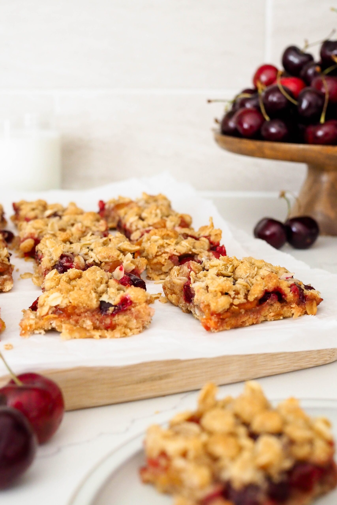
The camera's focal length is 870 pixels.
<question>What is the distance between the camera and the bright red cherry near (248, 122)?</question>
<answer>Roughly 0.656 m.</answer>
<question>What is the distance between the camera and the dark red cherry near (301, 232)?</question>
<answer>Roughly 0.658 m.</answer>
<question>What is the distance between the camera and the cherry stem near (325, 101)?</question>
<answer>Roughly 0.633 m.</answer>
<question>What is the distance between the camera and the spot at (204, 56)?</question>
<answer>Roughly 0.860 m.</answer>
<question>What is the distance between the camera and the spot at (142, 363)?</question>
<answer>Roughly 0.455 m.</answer>
